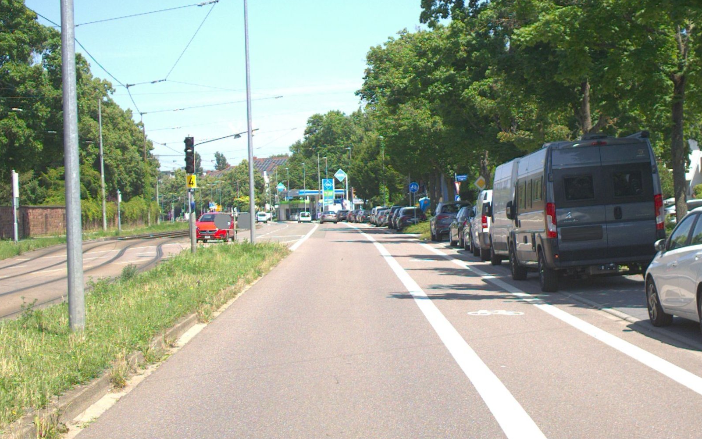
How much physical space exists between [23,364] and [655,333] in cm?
834

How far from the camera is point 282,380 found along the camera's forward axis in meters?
13.4

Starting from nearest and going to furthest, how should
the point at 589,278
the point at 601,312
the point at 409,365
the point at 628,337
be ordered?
the point at 409,365 < the point at 628,337 < the point at 601,312 < the point at 589,278

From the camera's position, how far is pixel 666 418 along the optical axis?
431 inches

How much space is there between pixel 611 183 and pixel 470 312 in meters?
4.96

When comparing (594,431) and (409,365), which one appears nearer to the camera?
(594,431)

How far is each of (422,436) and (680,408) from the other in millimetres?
2401

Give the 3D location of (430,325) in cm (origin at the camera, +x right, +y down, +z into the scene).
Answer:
(103, 136, 1948)

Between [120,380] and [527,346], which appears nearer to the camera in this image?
[120,380]

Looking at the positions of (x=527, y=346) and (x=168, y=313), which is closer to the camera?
(x=527, y=346)

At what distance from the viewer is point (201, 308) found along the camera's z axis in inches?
793

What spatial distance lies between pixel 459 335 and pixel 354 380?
4707 mm

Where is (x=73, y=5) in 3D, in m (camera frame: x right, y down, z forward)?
(-2.94, -2.24, 15.91)

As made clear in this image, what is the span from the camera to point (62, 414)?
10073 mm

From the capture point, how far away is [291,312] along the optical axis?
2175 cm

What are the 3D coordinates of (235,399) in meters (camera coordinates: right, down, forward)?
(-0.93, 1.44, 12.09)

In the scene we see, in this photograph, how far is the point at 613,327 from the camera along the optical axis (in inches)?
748

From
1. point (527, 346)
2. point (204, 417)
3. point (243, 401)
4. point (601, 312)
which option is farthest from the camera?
point (601, 312)

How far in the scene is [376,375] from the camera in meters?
13.8

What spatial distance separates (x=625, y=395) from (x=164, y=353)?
4.94 m

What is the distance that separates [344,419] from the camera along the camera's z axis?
1099 cm

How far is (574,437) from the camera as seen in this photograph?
10.1 m

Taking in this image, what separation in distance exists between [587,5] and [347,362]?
20.4 metres
